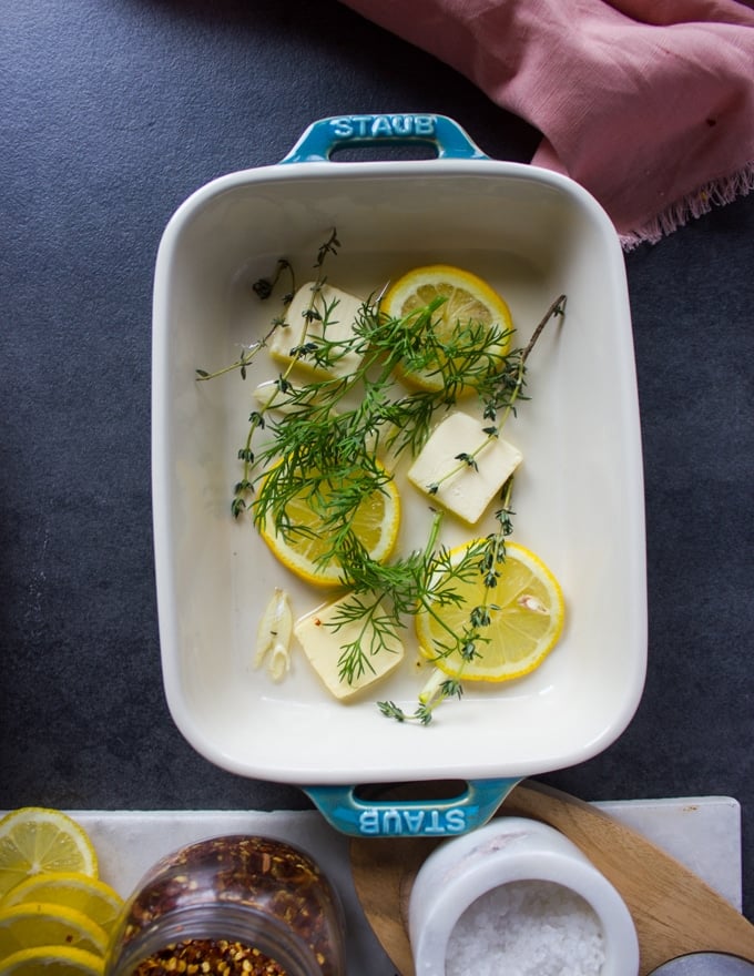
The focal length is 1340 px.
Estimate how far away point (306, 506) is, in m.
0.521
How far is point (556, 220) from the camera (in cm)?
51.3
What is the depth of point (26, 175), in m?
0.557
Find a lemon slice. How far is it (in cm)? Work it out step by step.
Position in the image: (509, 619)
Endpoints: (431, 660), (557, 581)
Size in the image = √((557 - 431)² + (660 - 581)²) = 149 px
Actual size ≈ 5.8 cm
Depth = focal length × actual size / size in the image = 1340 × 5.8 / 149 = 52.2 cm
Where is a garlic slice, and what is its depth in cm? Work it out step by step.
Position in the image: (275, 636)
Endpoints: (272, 679), (278, 587)
Size in the image = √((278 - 272)² + (679 - 587)²) = 92 px
Actual size ≈ 3.6 cm
Depth = focal length × actual size / size in the image = 1340 × 3.6 / 92 = 52.4 cm
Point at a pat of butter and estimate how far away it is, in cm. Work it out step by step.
Position in the image: (461, 475)
Endpoints: (415, 485), (512, 446)
Size in the image = √((512 - 415)² + (485 - 446)²) = 105 px
Actual size ≈ 4.1 cm
Depth = focal length × actual size / size in the image = 1340 × 4.1 / 105 = 52.3 cm
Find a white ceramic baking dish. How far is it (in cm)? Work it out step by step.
Position in the image: (552, 476)
Endpoints: (391, 115), (408, 831)
Size in the image = √((408 - 391)² + (831 - 115)²) = 716 px
Actual size ≈ 27.3 cm
Depth = focal length × actual size / size in the image = 1340 × 27.3 / 716 = 51.1 cm
